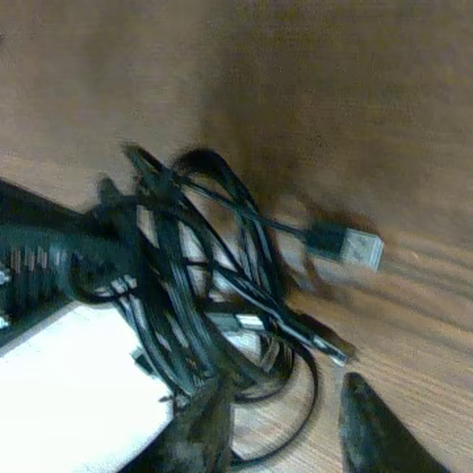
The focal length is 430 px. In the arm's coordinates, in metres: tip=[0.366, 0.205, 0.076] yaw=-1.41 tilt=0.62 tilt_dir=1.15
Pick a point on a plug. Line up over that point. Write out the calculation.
Plug: at (339, 243)
Spot straight below the gripper: (402, 307)
Gap right in the picture ≈ -0.027 m
Gap up in the picture ≈ 0.024 m
Picture right, in the arm's axes = (cos(yaw), sin(yaw)) = (cos(-1.41), sin(-1.41)) = (0.160, -0.987)
Picture up, in the arm's axes = (-sin(yaw), cos(yaw)) = (0.987, 0.160)
Move = gap right · picture right + gap up · picture up = -0.027 · (0.160, -0.987) + 0.024 · (0.987, 0.160) = (0.019, 0.030) m
New position = tip + move = (0.366, 0.205) + (0.019, 0.030) = (0.385, 0.235) m
Distance to move = √(0.019² + 0.030²) = 0.036 m
Lined up already (within 0.02 m)? 0.036 ≥ 0.02, so no
